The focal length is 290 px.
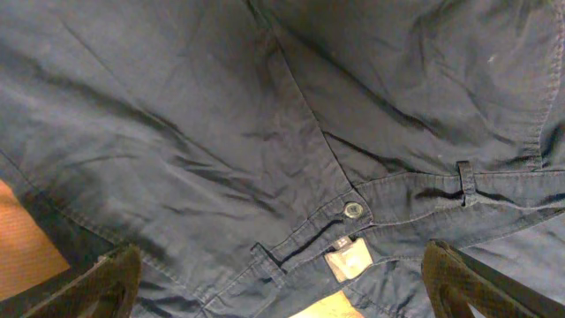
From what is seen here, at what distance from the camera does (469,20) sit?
0.893 ft

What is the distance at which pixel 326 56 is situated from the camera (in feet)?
0.933

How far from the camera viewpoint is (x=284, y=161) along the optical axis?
0.940 feet

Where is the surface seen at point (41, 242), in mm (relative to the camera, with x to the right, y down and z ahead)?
(-226, 80, 269)

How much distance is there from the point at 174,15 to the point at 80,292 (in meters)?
0.284

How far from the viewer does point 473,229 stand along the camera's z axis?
0.280 meters

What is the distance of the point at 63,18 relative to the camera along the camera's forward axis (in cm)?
27.4

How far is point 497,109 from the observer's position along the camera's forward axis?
0.281 metres

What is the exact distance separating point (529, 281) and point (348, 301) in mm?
178

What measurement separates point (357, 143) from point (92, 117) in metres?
0.260

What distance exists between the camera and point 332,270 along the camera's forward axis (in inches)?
10.79

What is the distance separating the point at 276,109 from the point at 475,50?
0.663 ft

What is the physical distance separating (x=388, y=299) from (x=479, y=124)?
0.640 ft

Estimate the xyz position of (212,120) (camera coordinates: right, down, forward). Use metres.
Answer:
(-0.067, -0.037, 0.285)

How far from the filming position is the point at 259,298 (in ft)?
0.931

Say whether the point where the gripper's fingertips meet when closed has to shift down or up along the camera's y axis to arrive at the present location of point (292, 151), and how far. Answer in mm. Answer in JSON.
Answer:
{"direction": "up", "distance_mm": 41}

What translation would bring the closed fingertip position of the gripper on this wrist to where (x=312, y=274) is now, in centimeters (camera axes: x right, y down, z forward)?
(3.1, 7.7, 18.0)

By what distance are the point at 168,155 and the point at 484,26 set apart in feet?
1.081

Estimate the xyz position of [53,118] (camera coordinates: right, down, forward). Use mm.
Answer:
(-217, -37, 271)

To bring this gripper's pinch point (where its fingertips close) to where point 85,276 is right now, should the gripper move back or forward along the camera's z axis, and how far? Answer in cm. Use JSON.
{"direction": "back", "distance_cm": 2.5}

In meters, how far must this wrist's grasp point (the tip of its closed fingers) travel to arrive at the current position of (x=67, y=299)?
0.057

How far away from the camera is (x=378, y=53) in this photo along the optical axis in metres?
0.283
